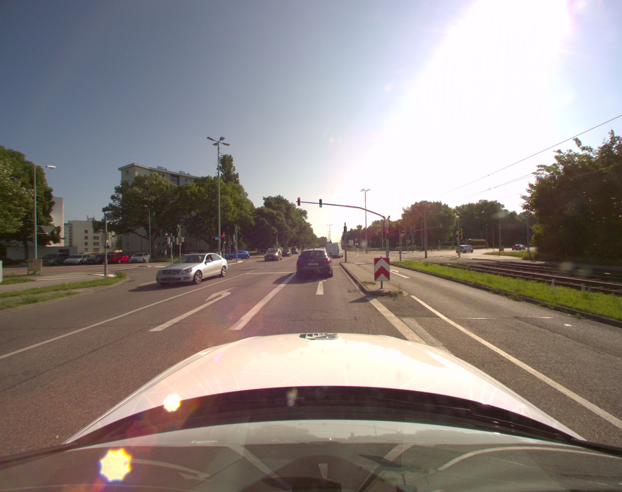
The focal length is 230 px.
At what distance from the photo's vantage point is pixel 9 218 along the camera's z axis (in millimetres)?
20239

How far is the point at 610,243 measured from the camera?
1975 centimetres

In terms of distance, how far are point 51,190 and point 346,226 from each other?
6625 centimetres

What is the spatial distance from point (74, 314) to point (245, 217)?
46480mm

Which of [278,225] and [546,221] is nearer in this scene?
[546,221]

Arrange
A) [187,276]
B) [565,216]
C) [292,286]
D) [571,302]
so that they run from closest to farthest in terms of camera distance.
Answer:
[571,302]
[292,286]
[187,276]
[565,216]

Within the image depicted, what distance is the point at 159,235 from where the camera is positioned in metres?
62.8

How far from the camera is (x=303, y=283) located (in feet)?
32.4

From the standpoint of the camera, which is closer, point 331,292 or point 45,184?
point 331,292

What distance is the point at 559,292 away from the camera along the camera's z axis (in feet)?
23.3

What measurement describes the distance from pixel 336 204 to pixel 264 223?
3205 centimetres

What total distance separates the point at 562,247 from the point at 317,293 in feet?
94.4

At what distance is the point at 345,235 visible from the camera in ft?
68.1

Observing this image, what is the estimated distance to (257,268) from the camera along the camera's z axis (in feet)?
60.3

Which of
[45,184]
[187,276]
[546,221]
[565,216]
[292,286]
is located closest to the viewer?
[292,286]

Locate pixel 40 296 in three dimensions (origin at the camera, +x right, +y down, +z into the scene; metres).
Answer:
(-10.65, 1.96, 9.02)

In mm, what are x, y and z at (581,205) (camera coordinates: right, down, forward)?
(24412, -3576, 21373)

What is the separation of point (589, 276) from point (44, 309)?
22487 millimetres

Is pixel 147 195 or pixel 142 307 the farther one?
pixel 147 195

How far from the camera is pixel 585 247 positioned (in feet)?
68.9

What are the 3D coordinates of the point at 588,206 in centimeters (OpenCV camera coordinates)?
(2385, -327, 2030)

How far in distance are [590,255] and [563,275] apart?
1263cm

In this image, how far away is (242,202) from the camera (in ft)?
169
